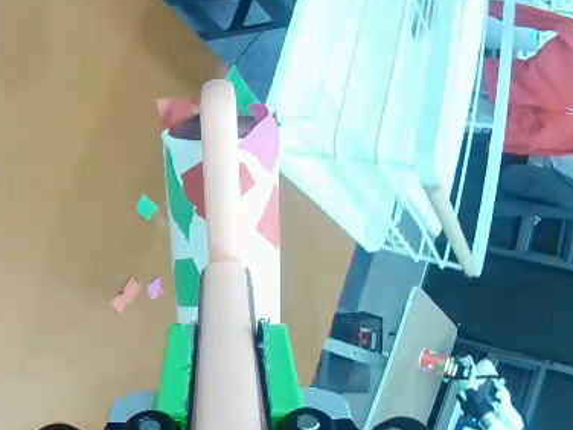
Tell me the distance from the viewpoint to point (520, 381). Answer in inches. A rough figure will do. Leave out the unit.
162
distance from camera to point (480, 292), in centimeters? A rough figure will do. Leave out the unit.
473
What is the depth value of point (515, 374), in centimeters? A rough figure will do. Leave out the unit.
418
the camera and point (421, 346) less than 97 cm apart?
No.
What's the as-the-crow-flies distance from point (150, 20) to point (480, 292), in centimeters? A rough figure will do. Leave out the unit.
467
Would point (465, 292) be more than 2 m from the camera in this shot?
Yes.
